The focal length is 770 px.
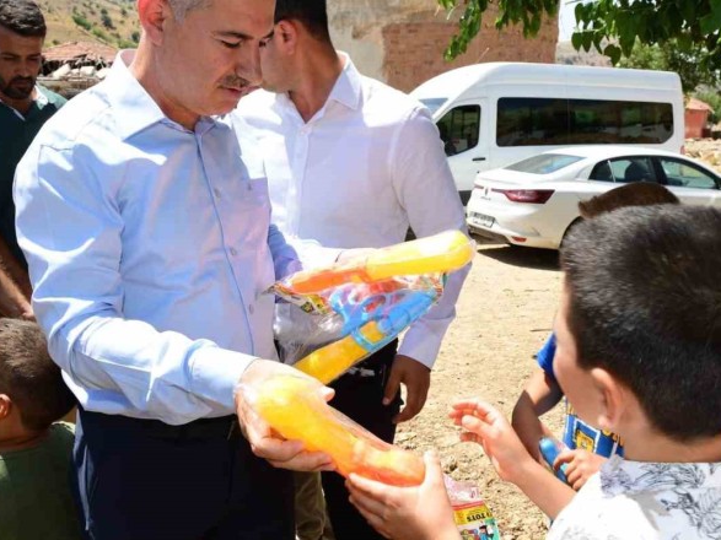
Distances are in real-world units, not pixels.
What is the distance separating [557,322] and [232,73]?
3.13 feet

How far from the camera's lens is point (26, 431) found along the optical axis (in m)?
2.37

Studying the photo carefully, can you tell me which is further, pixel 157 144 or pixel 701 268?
pixel 157 144

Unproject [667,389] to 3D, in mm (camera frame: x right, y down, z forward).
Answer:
(499, 195, 1227)

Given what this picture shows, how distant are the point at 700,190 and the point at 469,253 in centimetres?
1011

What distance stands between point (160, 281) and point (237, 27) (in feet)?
1.97

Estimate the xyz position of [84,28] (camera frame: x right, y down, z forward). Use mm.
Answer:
(-26857, -23501, 75749)

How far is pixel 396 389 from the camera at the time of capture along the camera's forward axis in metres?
2.66

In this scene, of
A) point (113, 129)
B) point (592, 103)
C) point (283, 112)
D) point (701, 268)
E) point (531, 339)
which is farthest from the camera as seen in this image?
point (592, 103)

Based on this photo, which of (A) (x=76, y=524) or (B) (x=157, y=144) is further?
(A) (x=76, y=524)

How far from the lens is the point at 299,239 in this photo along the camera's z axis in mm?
2471

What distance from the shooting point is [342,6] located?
1927 cm

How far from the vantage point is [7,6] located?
379 cm

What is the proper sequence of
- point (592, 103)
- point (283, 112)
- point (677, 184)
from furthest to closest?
point (592, 103) > point (677, 184) > point (283, 112)

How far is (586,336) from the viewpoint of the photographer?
4.24 ft

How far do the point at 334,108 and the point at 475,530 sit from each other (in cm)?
145

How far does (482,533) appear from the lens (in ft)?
7.19

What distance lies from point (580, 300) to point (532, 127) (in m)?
11.9

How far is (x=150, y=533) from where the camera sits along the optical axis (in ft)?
5.82

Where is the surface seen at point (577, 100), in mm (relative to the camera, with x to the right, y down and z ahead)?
(3746, -2929, 13057)

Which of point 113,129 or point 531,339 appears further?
point 531,339

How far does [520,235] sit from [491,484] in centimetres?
636

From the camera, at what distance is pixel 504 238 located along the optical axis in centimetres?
1031
